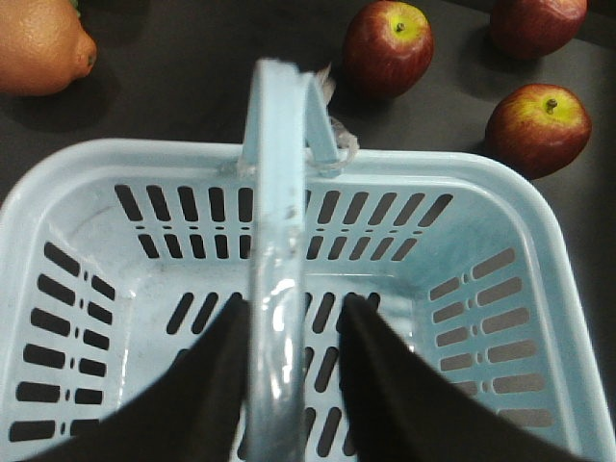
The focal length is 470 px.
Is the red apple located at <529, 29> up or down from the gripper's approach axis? up
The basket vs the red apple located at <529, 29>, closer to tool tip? basket
